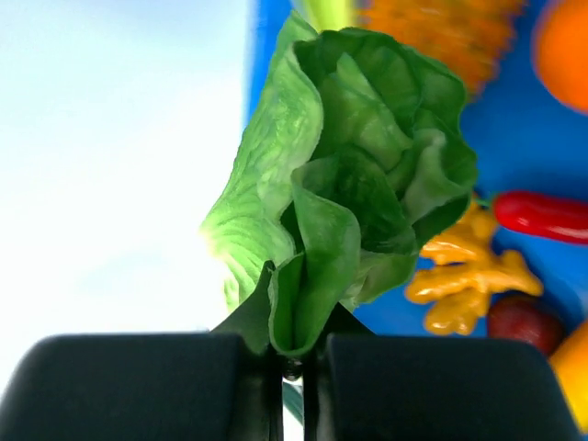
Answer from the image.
> Tell me if point (x=265, y=108) is nearer to the camera than 0.05 metres. Return JSON.
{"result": false}
> Tell me if point (x=541, y=230) is nearer to the camera than 0.1 metres. Return JSON.
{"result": false}
> Tell me if point (x=305, y=86) is nearer to the camera than 0.2 metres. Return JSON.
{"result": true}
> Tell me if point (x=543, y=126) is nearer to the camera than 0.52 metres. Return JSON.
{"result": true}
> Tell me if point (x=57, y=220) is nearer to the camera than 0.95 metres. Return JSON.
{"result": true}
